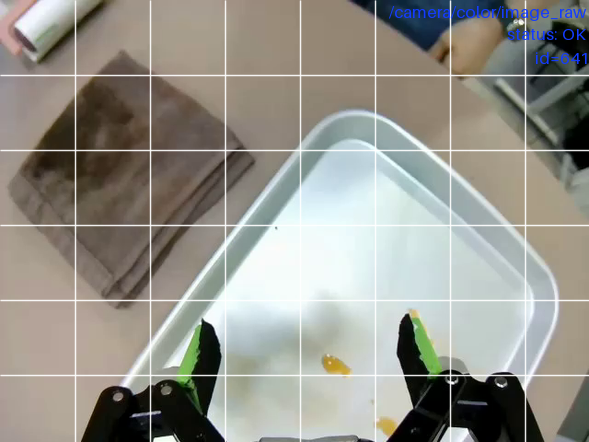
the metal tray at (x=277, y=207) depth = 247 mm
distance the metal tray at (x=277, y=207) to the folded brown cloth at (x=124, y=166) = 123 mm
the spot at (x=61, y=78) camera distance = 251 mm
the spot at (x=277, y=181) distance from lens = 231 mm
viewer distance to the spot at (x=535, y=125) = 1420 mm
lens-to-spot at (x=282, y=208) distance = 253 mm
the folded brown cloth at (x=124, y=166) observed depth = 233 mm
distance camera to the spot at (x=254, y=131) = 266 mm
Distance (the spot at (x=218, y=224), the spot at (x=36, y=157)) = 176 mm
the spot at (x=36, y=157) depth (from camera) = 224 mm
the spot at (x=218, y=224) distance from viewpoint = 249 mm
